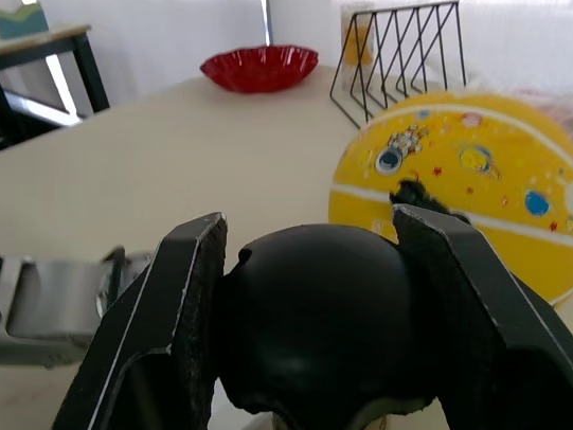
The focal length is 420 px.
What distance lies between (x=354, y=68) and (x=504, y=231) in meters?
0.559

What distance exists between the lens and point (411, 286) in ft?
0.251

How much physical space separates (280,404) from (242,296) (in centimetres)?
2.0

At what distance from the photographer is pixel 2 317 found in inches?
8.79

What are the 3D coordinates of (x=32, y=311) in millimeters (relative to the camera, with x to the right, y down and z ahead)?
(-147, 56, 233)

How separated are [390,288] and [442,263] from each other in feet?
0.035

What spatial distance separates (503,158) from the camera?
0.230 meters

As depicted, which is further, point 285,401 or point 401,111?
point 401,111

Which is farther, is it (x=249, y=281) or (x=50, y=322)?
(x=50, y=322)

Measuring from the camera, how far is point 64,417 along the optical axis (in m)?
0.052

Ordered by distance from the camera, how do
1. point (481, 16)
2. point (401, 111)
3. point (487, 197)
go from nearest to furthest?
point (487, 197), point (401, 111), point (481, 16)

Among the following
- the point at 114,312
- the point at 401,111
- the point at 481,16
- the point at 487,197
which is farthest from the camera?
the point at 481,16

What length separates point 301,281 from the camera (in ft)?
0.247

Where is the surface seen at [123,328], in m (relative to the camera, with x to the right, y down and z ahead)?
(-0.025, 0.017, 0.062)

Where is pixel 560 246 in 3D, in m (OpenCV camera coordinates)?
(0.149, 0.017, 0.230)

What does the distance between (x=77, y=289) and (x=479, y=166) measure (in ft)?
0.805

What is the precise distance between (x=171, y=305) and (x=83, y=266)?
223mm

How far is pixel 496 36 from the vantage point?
715mm

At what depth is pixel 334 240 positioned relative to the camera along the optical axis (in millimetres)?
84

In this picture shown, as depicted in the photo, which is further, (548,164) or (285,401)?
(548,164)

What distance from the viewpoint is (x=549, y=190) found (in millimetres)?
227

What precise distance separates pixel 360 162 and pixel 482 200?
79 mm

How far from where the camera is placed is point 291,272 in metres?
0.077
